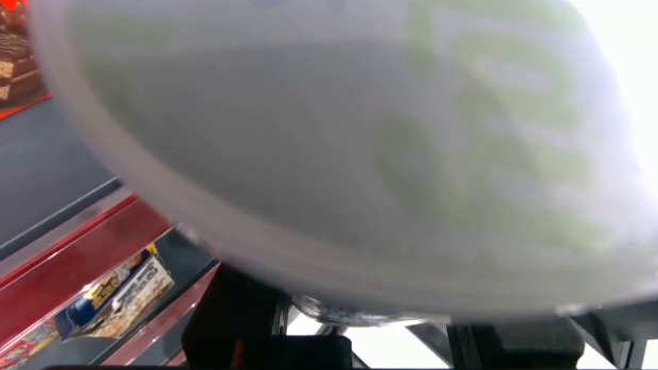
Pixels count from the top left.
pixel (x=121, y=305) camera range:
40.6 cm
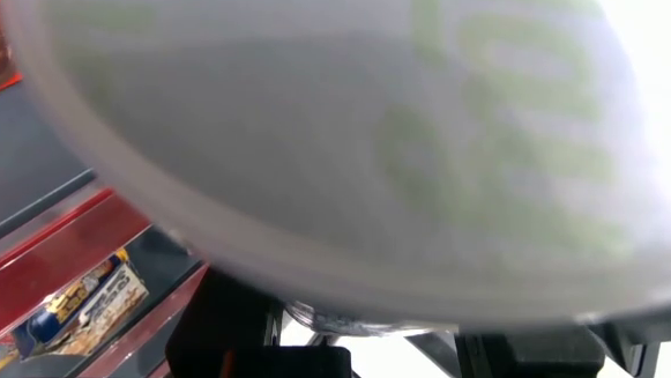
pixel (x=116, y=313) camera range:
45.5 cm
